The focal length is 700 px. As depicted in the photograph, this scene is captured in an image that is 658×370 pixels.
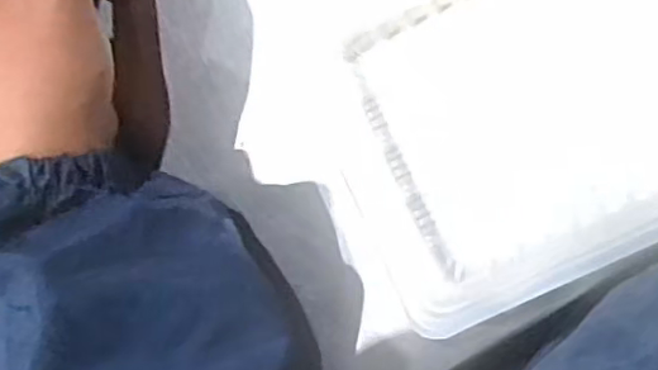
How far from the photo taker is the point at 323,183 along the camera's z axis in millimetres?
334

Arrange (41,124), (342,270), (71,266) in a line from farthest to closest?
(342,270)
(41,124)
(71,266)

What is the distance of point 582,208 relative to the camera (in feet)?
0.963

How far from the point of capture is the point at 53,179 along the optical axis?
0.300 m

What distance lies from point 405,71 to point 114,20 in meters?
0.151

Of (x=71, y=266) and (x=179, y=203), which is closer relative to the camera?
(x=71, y=266)

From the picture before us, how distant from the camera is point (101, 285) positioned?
0.281m

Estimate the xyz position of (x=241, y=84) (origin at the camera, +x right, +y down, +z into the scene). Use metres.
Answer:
(-0.039, -0.048, 0.344)

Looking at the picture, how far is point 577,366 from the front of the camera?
226 millimetres

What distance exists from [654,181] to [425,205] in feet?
0.334

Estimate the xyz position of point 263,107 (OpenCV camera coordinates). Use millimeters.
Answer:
(-29, -37, 340)

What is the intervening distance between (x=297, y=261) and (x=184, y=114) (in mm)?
91

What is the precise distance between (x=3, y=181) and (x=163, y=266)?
67 millimetres

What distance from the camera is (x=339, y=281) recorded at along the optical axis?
0.336 m

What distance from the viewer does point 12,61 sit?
29.9 cm

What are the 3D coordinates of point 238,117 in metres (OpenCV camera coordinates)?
(-0.040, -0.033, 0.346)

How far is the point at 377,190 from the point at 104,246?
11.2 centimetres

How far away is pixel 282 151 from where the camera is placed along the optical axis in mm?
338

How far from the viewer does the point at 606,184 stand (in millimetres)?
290

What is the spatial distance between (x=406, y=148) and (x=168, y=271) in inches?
4.31

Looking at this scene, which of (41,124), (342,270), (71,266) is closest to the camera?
(71,266)

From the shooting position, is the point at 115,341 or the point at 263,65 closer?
the point at 115,341

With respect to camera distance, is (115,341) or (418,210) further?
(418,210)
